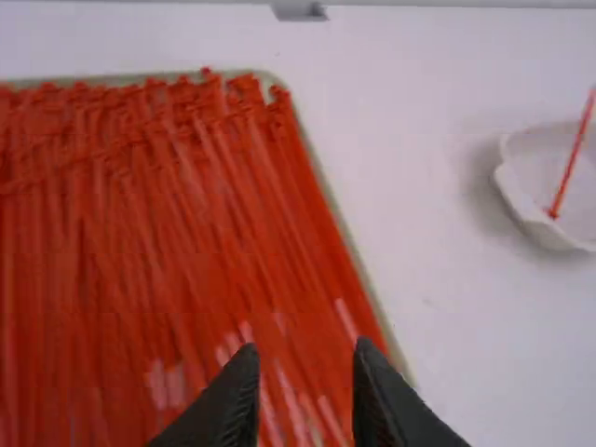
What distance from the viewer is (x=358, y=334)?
0.829 feet

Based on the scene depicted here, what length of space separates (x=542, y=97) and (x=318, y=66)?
1.005ft

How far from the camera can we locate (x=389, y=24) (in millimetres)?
465

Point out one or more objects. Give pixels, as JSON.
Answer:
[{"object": "loose red ties", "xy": [141, 205]}]

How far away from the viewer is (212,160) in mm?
282

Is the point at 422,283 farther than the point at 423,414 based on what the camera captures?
Yes

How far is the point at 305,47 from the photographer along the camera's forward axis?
400 mm

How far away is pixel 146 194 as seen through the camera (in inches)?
10.19

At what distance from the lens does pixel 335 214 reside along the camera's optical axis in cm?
29.8

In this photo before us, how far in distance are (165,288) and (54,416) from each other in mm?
86

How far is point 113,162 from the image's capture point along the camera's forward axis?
263 millimetres

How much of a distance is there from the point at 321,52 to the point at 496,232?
0.868 feet

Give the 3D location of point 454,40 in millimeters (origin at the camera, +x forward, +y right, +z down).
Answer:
(483, 200, -251)

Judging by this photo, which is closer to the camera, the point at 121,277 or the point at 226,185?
the point at 121,277

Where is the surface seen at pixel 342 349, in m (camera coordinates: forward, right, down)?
(0.244, 0.024, 0.082)

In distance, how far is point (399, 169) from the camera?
346 mm

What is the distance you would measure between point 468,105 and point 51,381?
0.458m

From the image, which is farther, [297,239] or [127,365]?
[297,239]
